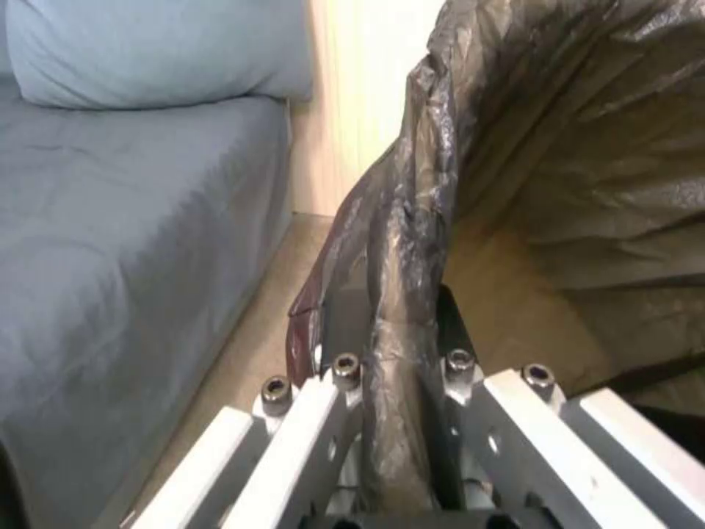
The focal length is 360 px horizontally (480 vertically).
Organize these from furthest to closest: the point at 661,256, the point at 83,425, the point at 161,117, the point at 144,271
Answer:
the point at 161,117 > the point at 144,271 > the point at 83,425 > the point at 661,256

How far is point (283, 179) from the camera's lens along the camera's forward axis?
31.29 inches

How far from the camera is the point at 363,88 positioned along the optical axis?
807mm

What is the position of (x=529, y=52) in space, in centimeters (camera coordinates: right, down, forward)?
(6.9, -6.4, 14.0)

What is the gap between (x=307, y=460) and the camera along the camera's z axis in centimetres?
7.7

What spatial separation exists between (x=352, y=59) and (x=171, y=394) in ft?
1.982

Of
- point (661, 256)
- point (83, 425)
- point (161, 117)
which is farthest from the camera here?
point (161, 117)

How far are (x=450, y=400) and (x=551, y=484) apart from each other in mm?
33

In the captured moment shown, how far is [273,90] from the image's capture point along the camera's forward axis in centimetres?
73.2

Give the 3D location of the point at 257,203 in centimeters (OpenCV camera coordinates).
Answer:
(-17.6, -9.4, 67.3)

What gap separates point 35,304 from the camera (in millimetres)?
354

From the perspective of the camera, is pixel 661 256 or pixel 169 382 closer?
pixel 661 256

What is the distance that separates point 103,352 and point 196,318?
0.153 metres

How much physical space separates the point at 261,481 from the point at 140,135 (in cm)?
68.4

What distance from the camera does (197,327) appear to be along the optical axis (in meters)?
0.525

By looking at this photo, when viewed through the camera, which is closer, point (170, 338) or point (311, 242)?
point (170, 338)

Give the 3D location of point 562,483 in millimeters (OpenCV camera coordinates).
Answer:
(39, 29, 67)

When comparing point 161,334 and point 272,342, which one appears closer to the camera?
point 161,334

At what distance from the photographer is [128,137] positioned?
0.624m

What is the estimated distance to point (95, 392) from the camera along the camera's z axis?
36.7cm

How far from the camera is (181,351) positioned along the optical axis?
496 mm

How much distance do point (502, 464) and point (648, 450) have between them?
0.092 ft

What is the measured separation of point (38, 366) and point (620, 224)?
45.1cm
